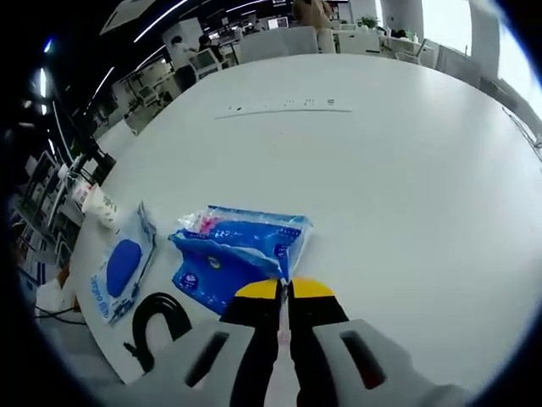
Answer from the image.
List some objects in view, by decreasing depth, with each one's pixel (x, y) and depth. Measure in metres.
1. office chair: [149, 96], 3.134 m
2. office chair: [205, 63], 2.058 m
3. blue white wipes pack: [224, 250], 0.144 m

